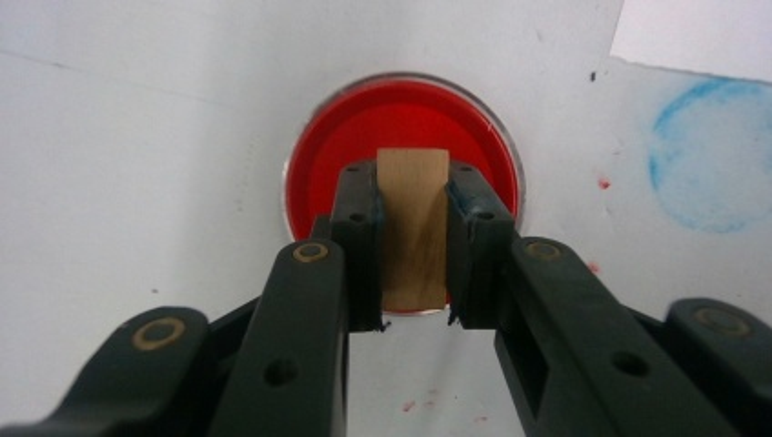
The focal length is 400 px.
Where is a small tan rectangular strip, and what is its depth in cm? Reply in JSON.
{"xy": [410, 168], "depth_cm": 9.3}
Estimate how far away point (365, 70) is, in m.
0.135
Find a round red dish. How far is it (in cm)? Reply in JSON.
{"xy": [401, 111], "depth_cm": 12.5}
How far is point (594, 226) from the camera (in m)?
0.134
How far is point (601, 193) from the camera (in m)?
0.132
